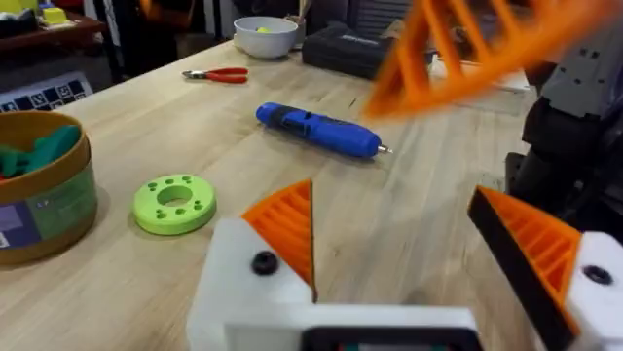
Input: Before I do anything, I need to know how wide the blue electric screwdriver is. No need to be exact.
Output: 4cm
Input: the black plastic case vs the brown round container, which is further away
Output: the black plastic case
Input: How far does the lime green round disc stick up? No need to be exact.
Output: 2cm
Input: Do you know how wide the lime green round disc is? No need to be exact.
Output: 9cm
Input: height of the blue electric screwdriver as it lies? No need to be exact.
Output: 4cm
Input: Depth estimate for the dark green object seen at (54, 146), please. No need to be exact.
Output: 33cm
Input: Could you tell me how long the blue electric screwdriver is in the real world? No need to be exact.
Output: 22cm
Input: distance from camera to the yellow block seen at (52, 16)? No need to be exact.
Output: 133cm
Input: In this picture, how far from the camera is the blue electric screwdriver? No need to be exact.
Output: 51cm
